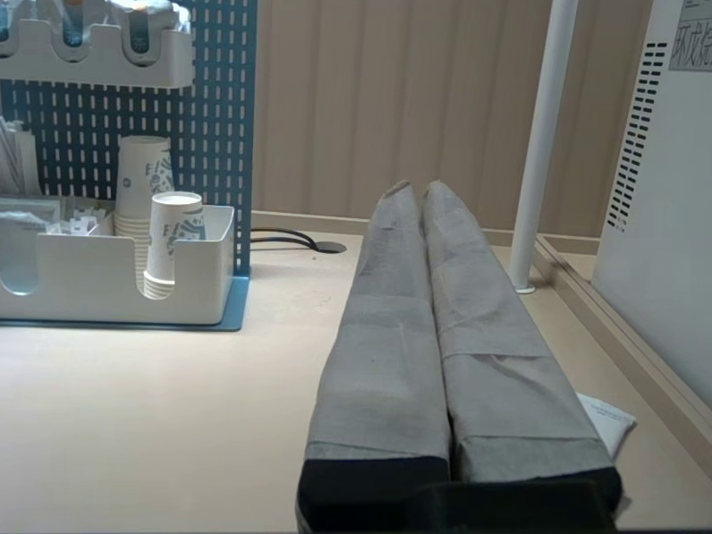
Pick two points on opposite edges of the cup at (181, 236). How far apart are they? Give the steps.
Actual size ≈ 5.6 cm
Opposite edges: (150, 234), (204, 239)
Size in the image = sqrt((204 - 150)^2 + (239 - 234)^2) = 54 px
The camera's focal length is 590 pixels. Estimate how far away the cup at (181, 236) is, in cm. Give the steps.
Distance = focal length * actual size / size in the image = 590 * 5.6 / 54 = 61.2 cm
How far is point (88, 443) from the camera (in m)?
0.459
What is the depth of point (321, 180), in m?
1.015
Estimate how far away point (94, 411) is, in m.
0.498
